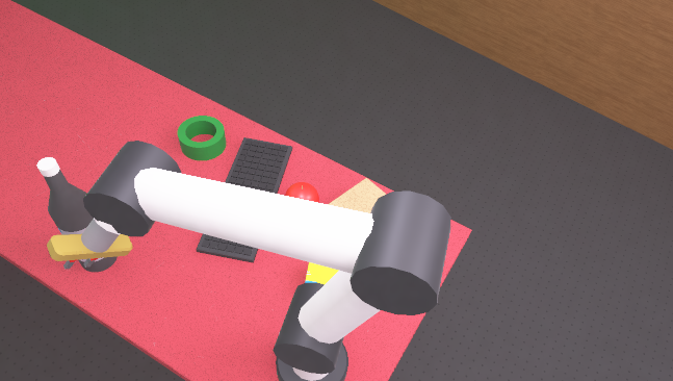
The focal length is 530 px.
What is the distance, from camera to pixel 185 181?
791 millimetres

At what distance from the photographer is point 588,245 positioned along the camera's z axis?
2410 mm

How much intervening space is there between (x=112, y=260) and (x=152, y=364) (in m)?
0.964

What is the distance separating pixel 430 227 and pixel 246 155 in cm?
81.5

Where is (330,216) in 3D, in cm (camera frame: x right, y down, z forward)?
(-0.8, 3.3, 67.7)

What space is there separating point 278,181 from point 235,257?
0.767 feet

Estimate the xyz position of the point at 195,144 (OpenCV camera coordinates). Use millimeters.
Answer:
(-349, -114, 1327)

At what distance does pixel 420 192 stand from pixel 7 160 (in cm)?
172.7

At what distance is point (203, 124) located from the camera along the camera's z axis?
4.562 ft

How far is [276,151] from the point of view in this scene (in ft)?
4.495

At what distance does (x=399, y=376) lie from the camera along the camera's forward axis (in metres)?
1.972

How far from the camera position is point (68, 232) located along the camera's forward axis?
3.370ft

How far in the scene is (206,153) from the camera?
1.341 metres

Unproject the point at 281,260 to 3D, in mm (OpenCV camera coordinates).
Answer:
(-123, 157, 1184)

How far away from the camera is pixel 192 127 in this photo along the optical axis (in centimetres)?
138.4

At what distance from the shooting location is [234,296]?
112.2 cm
